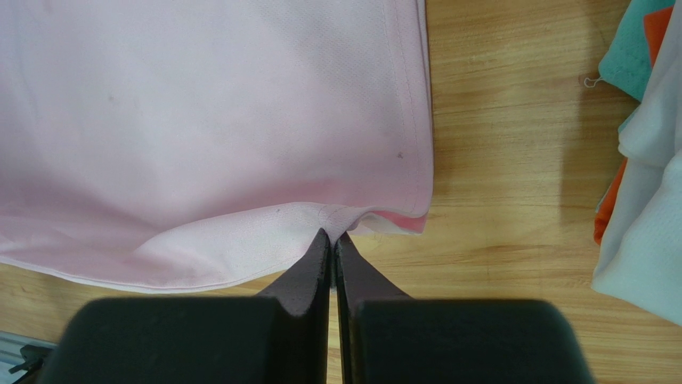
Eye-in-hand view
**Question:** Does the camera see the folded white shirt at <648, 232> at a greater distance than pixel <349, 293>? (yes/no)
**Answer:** Yes

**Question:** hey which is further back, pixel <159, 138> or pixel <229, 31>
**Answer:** pixel <159, 138>

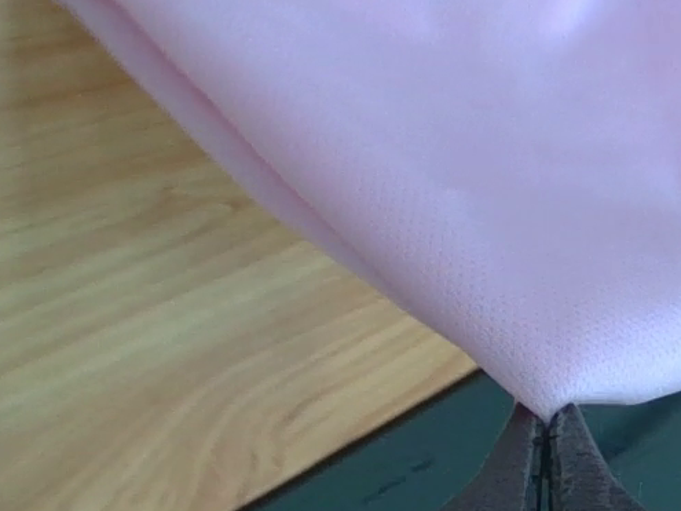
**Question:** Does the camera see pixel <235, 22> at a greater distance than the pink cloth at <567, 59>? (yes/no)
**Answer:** No

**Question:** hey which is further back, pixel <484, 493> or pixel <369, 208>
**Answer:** pixel <369, 208>

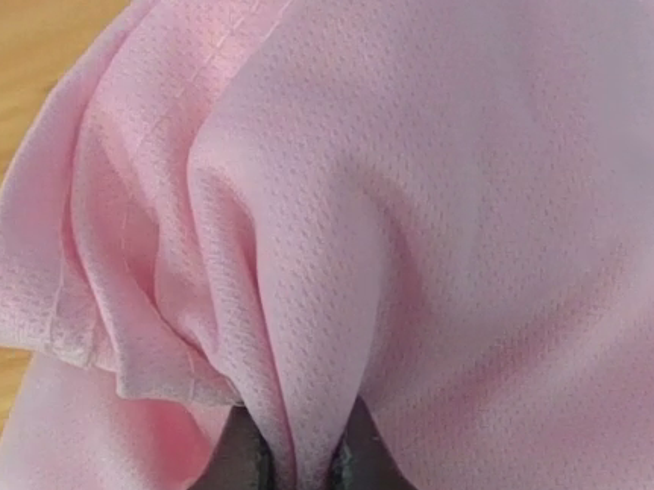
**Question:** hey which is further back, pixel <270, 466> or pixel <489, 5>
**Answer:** pixel <489, 5>

